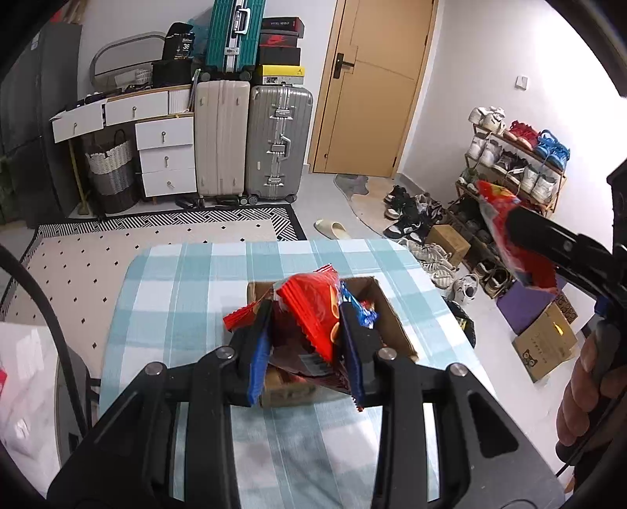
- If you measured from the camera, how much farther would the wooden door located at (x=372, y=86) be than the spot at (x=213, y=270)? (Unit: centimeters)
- about 120.0 cm
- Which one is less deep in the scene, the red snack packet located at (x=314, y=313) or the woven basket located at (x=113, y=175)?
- the red snack packet
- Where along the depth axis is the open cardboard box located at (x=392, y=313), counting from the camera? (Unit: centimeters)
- about 34.0 cm
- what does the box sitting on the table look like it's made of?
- brown cardboard
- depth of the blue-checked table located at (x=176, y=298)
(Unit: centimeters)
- about 42.4 cm
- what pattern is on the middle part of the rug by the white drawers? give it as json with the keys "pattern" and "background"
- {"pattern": "small dark dots", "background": "cream"}
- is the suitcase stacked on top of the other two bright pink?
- no, the suitcase on top is teal green.
